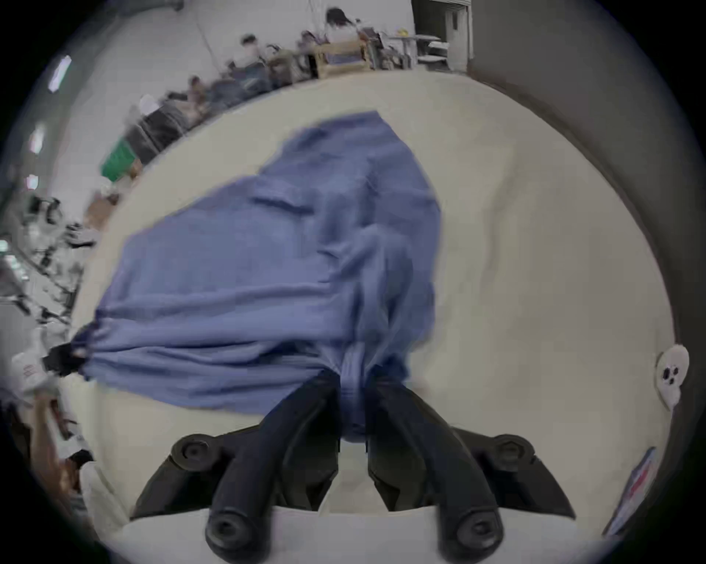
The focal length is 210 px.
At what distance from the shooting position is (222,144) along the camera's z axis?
0.43 meters

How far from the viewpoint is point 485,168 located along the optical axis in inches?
8.31

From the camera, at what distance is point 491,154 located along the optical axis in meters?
0.23

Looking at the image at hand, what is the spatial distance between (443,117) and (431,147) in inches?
6.08

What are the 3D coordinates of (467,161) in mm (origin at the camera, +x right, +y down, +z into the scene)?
(152, -161, 221)

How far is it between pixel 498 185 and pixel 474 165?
46 millimetres

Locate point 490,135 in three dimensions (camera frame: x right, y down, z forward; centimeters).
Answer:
(24.5, -26.1, 25.7)

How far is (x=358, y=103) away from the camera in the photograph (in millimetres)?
386

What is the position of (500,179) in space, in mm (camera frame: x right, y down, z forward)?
(185, -130, 199)

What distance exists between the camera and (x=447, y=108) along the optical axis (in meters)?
0.33

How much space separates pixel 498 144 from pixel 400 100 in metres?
0.28

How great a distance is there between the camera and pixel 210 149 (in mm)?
437

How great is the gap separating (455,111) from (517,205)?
1.072ft

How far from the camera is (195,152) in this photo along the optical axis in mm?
486

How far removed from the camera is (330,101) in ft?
1.41

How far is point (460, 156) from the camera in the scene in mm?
227
